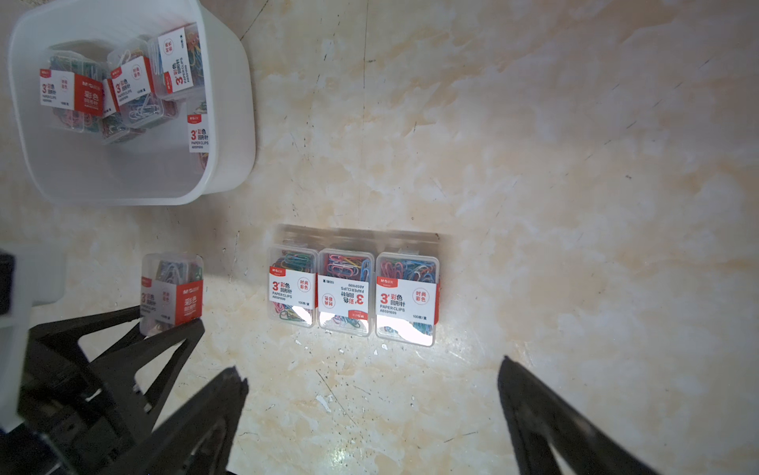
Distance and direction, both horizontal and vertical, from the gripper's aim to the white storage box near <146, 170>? left: 26.4 centimetres, then up: 0.7 centimetres
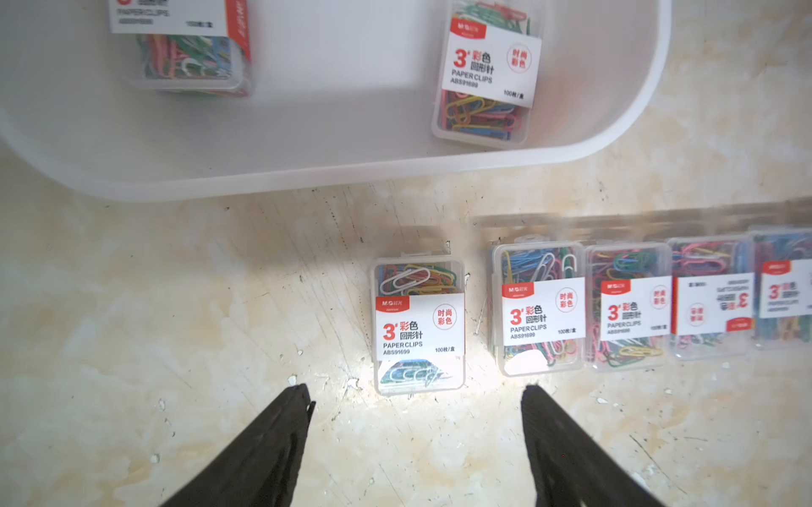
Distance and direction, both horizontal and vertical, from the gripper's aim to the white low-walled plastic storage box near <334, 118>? left: 4.1 centimetres, then up: 7.5 centimetres
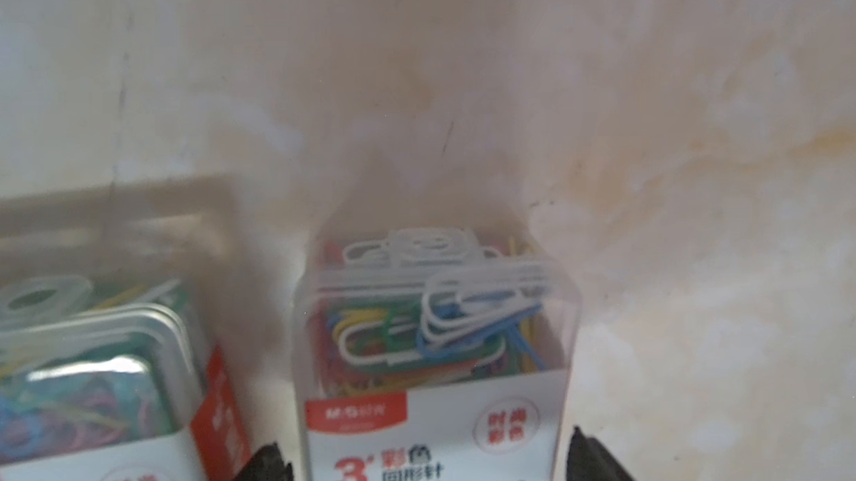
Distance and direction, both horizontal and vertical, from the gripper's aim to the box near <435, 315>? right: 0.1 centimetres, then up: 3.6 centimetres
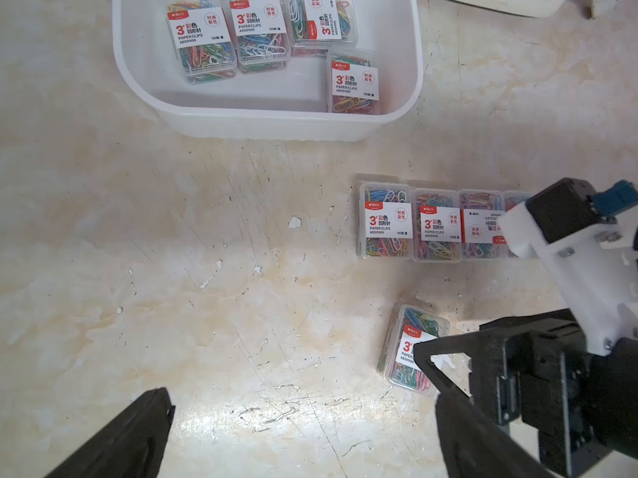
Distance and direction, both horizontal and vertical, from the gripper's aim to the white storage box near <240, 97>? left: 5.4 centimetres, then up: 8.4 centimetres
